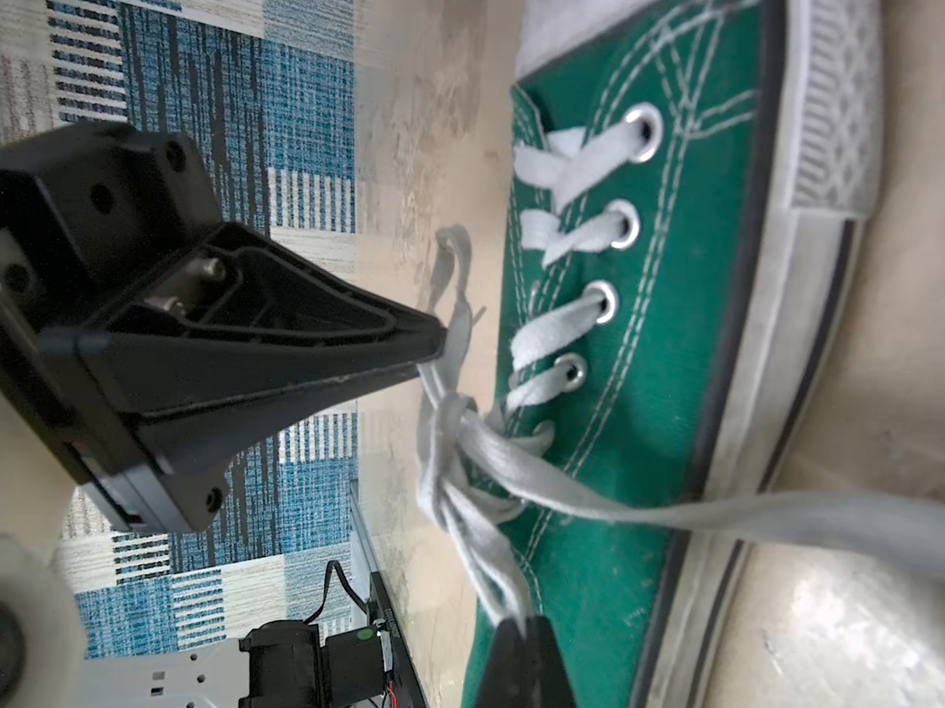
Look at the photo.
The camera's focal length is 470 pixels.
| sideways and up-down fingertip shift to the sneaker | Right 3 cm and up 9 cm |
| sideways and up-down fingertip shift to the white sole | Right 5 cm and up 9 cm |
| camera range to the white sole | 8 cm |
